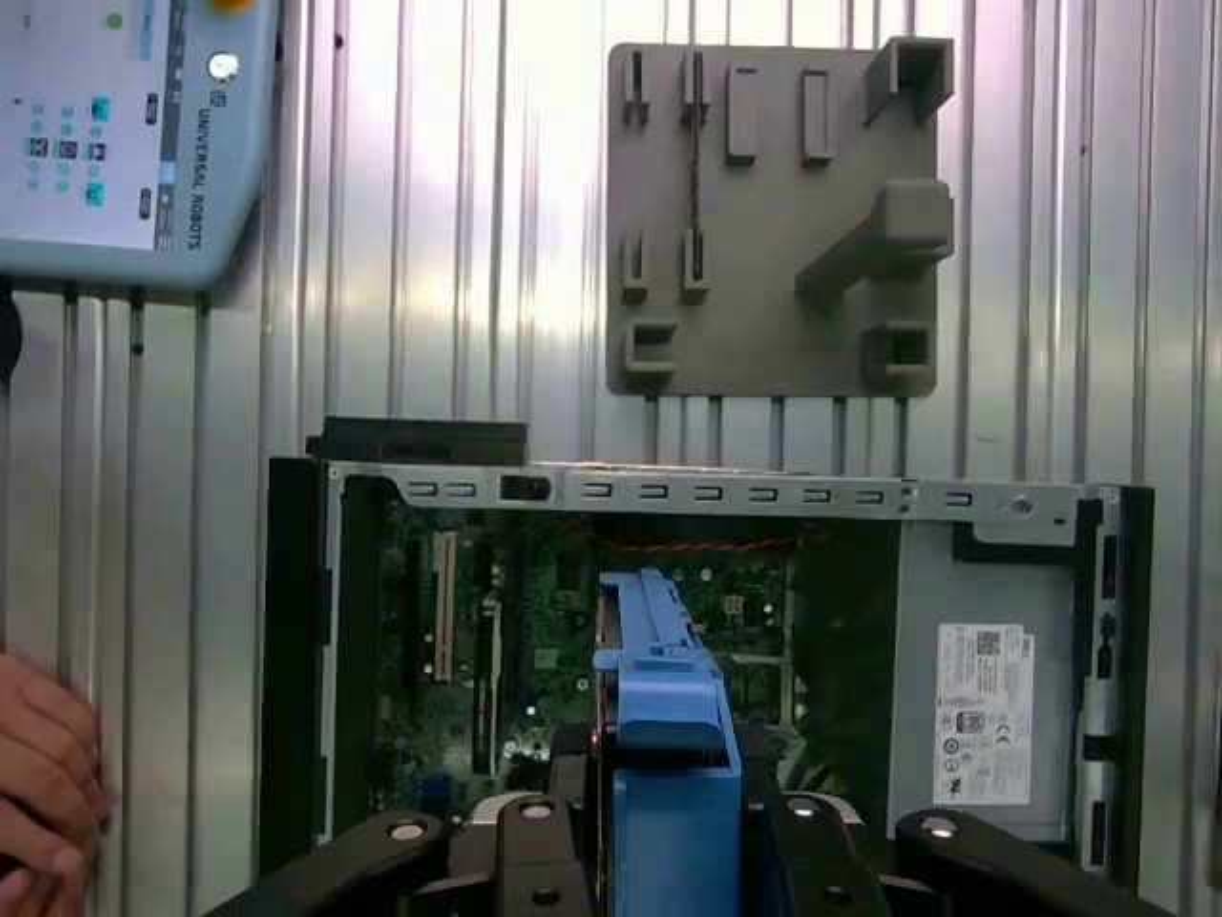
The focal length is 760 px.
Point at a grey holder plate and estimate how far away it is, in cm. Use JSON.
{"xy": [799, 291], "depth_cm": 46.9}
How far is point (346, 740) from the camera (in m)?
0.34
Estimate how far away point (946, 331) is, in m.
0.48
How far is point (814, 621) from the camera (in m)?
0.43
